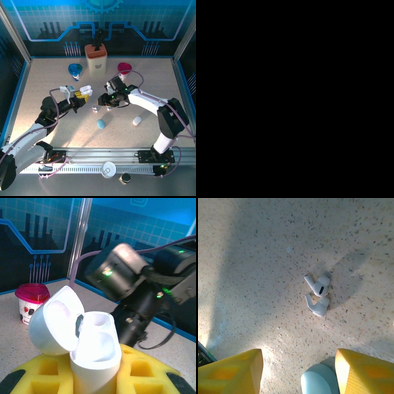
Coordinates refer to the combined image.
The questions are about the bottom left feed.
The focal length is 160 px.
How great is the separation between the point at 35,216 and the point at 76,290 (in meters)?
0.370

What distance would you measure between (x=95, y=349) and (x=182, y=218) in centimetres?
72.7

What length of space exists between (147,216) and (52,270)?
0.515 metres

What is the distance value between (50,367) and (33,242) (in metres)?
0.692

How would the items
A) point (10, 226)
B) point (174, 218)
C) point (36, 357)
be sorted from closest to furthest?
point (36, 357)
point (10, 226)
point (174, 218)

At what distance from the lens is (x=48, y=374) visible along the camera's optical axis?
0.230 feet

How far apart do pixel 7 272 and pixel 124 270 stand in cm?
57.1

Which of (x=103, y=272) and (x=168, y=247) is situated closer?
(x=103, y=272)

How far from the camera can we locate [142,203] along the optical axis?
2.244 feet

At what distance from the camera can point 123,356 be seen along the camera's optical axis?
7.1cm

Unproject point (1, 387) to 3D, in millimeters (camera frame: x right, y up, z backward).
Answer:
(-33, -31, -52)

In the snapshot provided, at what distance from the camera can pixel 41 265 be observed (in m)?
0.752

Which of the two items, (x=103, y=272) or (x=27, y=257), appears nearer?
(x=103, y=272)

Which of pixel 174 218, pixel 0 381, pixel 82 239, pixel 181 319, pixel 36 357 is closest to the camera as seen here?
pixel 36 357

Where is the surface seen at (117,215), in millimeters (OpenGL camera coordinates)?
(91, 380, -750)

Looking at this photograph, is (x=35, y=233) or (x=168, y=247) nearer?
(x=168, y=247)

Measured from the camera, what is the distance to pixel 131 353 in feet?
0.246

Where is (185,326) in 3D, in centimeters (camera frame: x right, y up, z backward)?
(38.8, -13.4, -71.5)

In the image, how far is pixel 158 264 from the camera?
0.236 metres

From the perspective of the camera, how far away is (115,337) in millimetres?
72

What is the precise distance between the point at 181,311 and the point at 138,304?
57.7cm

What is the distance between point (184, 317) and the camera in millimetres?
708

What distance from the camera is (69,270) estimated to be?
92.8 centimetres
